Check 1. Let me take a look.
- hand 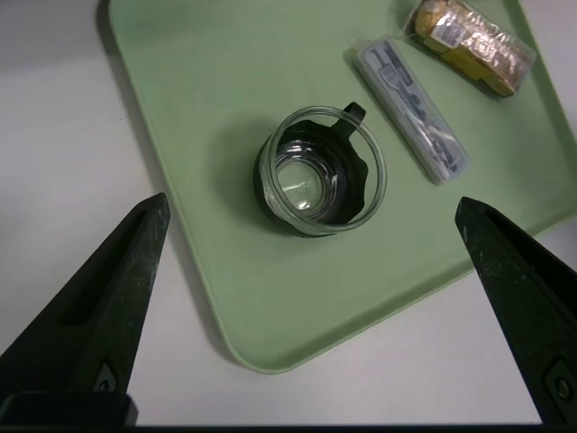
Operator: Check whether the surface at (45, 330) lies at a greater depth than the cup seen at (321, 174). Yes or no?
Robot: no
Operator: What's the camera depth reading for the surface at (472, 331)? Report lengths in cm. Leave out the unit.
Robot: 30.7
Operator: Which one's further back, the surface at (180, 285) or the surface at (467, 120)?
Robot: surface at (467, 120)
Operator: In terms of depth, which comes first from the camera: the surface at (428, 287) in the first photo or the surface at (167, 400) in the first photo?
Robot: surface at (167, 400) in the first photo
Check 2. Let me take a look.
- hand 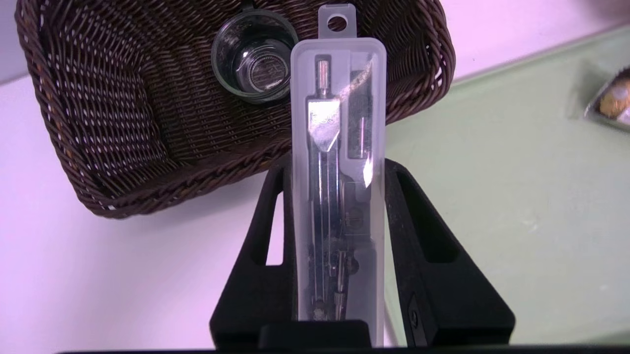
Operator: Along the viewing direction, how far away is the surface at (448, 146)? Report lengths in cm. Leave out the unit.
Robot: 30.6
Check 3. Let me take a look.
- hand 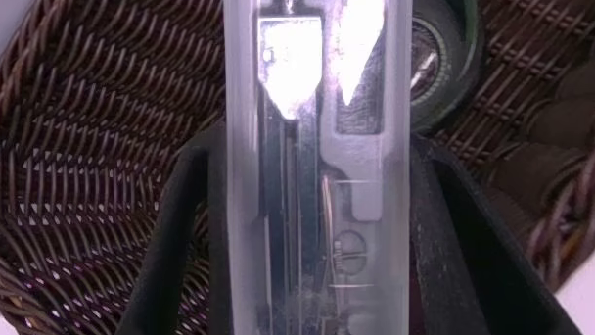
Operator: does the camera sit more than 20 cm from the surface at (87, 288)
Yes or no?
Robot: yes
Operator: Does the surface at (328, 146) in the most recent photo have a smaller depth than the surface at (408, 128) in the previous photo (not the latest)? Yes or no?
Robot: yes
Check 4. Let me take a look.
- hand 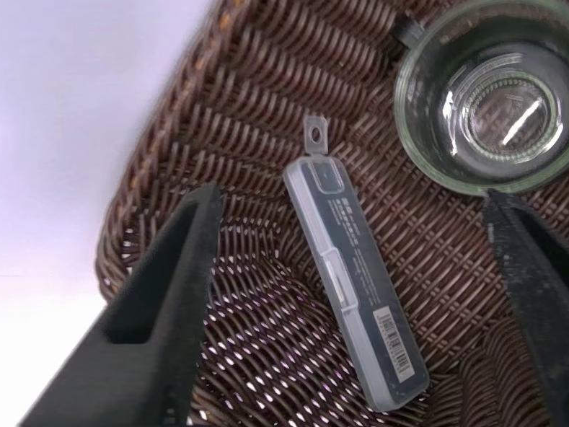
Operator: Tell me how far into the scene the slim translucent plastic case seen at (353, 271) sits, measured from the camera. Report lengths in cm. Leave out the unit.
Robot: 22.2
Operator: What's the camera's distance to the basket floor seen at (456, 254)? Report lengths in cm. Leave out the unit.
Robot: 22.8
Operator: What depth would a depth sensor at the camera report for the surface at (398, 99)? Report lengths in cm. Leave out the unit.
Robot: 20.1
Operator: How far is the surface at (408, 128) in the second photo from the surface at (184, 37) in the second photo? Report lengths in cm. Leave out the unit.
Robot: 24.6
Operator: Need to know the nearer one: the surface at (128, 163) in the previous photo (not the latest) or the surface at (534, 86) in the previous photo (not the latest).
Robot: surface at (534, 86) in the previous photo (not the latest)
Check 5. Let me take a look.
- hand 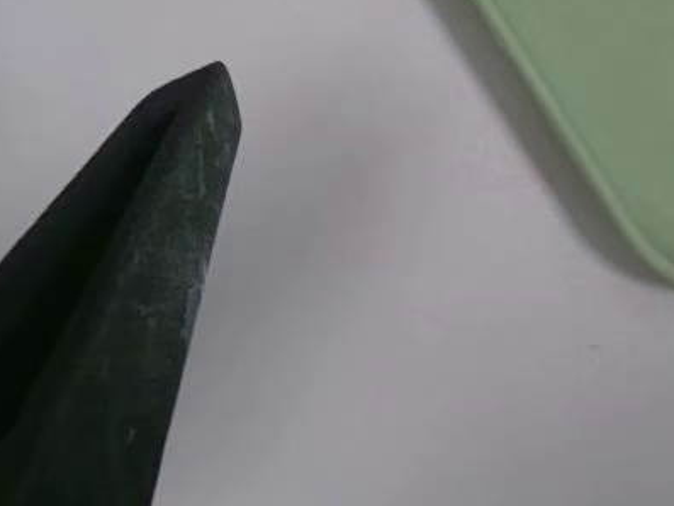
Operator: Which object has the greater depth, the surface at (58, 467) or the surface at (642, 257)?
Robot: surface at (642, 257)
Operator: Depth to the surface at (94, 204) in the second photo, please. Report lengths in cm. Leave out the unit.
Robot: 23.7
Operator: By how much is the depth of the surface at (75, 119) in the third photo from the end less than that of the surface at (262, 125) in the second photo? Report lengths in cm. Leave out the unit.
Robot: 4.4
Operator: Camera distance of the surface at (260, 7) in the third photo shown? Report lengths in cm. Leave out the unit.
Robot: 14.2
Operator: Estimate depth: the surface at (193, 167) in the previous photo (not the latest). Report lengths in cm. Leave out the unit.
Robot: 22.9
